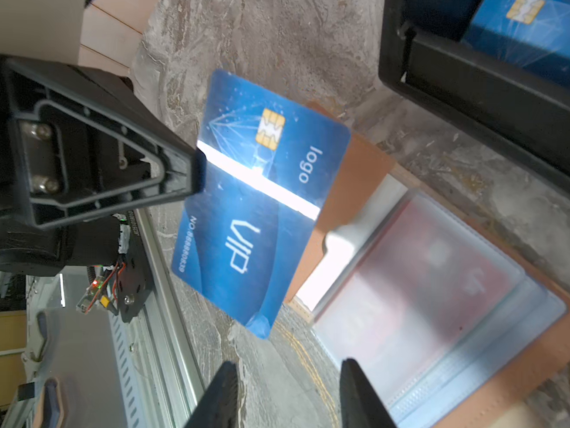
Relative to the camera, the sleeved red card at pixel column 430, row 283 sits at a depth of 14 cm.
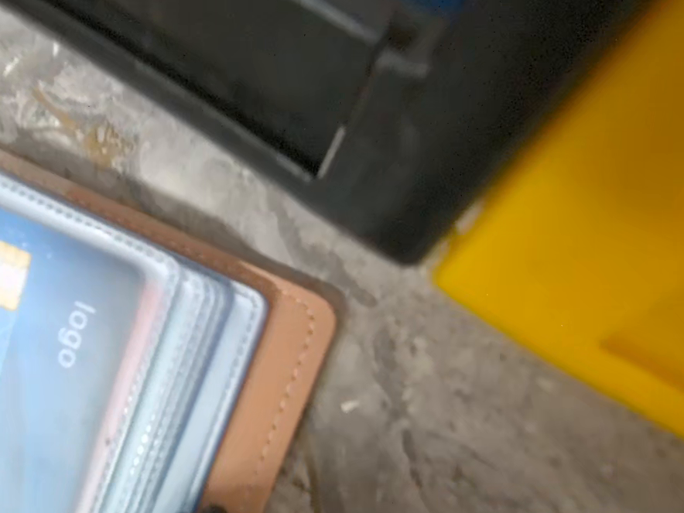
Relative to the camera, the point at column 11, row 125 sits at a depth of 10 cm.
